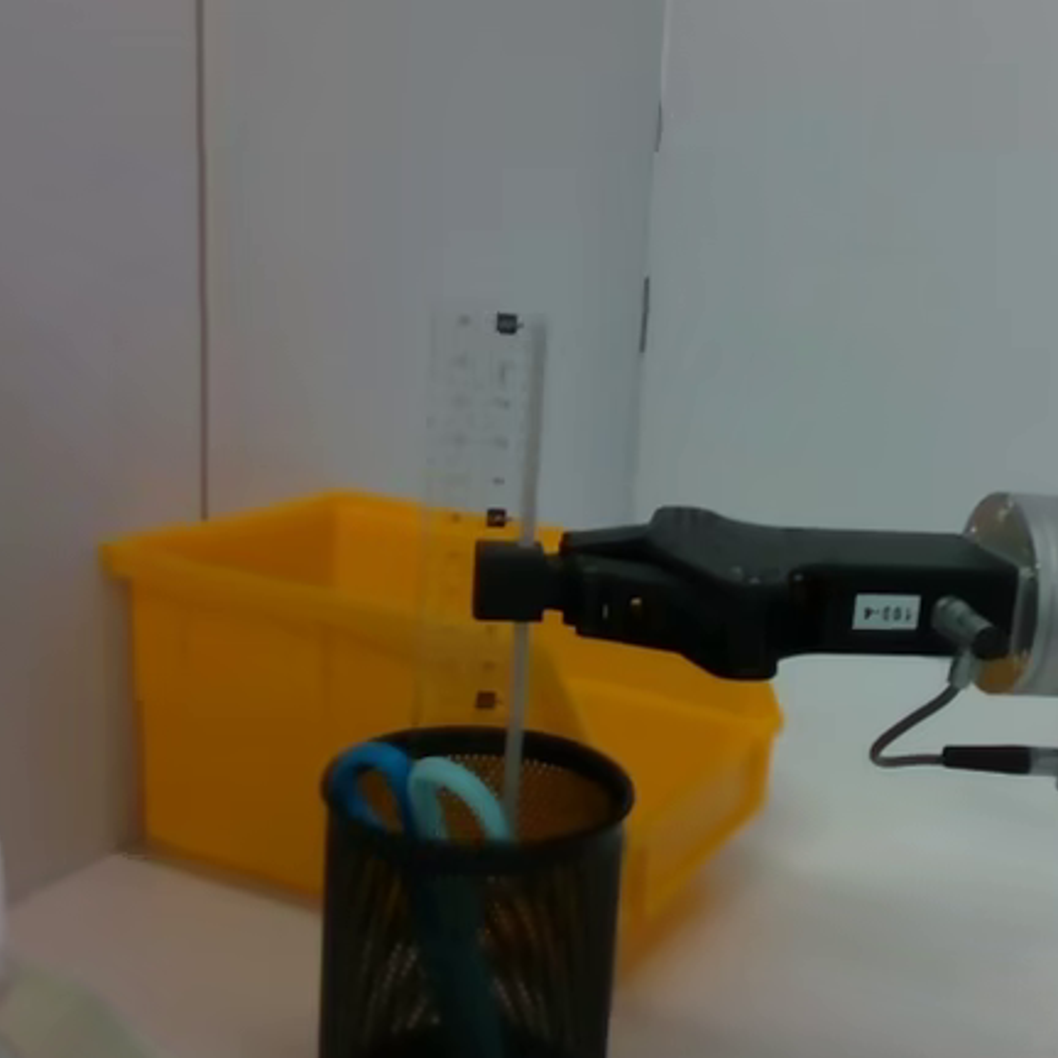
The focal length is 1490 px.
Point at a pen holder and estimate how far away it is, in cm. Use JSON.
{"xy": [468, 946], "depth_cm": 36.8}
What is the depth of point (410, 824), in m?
0.370
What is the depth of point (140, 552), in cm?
52.3
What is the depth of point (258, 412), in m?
0.594
